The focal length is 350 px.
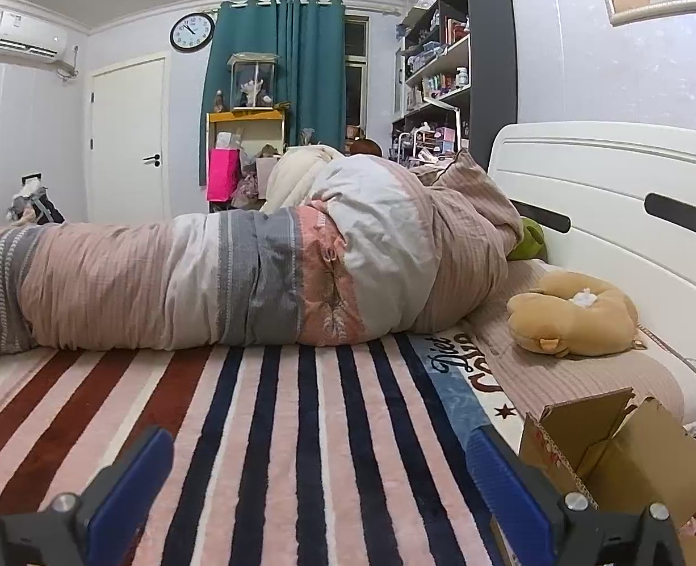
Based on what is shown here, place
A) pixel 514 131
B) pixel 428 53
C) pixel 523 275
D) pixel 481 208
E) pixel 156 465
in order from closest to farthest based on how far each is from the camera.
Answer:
pixel 156 465
pixel 481 208
pixel 523 275
pixel 514 131
pixel 428 53

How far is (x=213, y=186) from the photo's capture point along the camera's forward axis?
8.367 feet

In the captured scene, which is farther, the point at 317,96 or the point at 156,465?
the point at 317,96

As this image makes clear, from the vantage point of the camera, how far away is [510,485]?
0.075 m

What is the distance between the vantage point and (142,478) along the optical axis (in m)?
0.074

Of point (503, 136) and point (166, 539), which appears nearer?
point (166, 539)

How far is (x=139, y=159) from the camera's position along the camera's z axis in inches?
108.36

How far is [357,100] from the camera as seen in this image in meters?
2.886

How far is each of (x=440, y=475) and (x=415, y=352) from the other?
0.327 m

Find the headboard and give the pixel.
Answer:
(634, 180)

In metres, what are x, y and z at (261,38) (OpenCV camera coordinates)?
(-0.691, -2.181, 2.440)

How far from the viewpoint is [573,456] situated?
286 millimetres

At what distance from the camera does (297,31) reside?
2455 mm

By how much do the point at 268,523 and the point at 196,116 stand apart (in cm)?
327.0

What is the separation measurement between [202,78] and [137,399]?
313.1 cm

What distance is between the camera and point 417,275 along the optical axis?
628mm

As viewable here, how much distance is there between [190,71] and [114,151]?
105.8cm

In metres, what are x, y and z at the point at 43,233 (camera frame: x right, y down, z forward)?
(-0.613, -0.126, 0.504)
